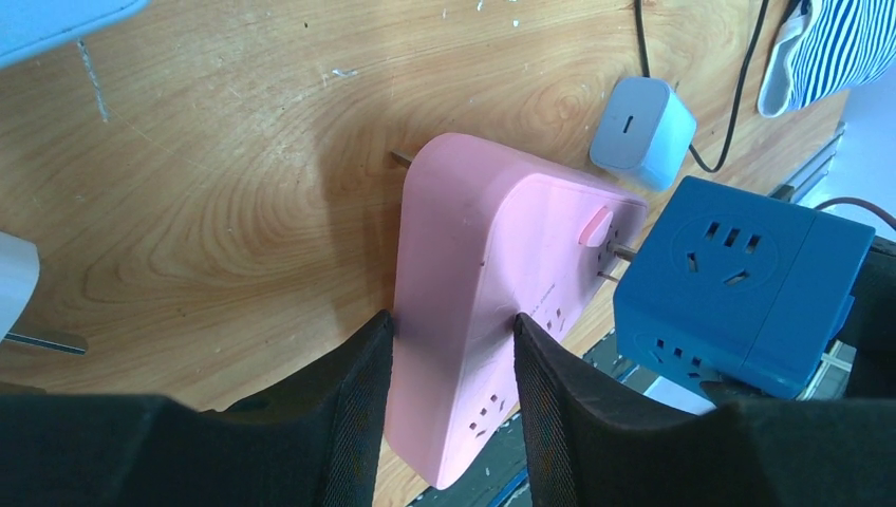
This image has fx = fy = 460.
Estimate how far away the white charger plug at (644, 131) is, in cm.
19.2
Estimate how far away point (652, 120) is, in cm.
19.5
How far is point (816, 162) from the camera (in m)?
0.57
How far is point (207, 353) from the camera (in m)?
0.12
